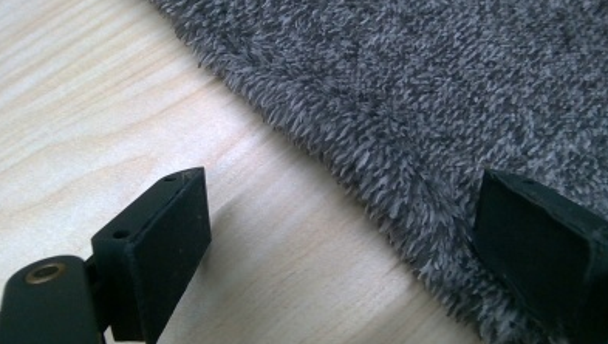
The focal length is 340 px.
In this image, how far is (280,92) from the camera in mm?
96

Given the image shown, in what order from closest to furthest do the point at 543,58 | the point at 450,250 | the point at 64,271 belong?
the point at 64,271
the point at 450,250
the point at 543,58

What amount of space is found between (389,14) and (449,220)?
6.9 cm

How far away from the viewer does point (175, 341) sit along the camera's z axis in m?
0.093

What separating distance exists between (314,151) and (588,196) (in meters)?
0.075

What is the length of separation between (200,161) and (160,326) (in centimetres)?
5.6

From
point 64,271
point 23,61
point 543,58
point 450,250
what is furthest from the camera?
point 23,61

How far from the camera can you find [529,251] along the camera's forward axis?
6.9cm

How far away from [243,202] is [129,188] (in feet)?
0.125

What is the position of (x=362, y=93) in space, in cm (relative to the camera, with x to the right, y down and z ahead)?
(1.7, -2.3, 9.8)

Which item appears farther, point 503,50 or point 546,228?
point 503,50

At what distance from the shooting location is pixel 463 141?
94mm

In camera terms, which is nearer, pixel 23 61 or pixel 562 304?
pixel 562 304

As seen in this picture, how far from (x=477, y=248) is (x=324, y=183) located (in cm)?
4.8

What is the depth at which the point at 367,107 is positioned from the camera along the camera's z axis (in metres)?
0.095

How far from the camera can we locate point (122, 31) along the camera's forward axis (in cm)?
13.4

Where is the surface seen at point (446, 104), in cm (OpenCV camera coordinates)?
(4.2, -2.0, 9.8)

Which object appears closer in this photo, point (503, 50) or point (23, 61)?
point (503, 50)

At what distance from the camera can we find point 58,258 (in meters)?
0.064

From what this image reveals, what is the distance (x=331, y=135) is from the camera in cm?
9.0

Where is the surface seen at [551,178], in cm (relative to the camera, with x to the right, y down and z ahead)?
(6.8, 0.2, 9.0)

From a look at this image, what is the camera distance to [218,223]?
10.5cm

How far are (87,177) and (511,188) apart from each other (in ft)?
0.407
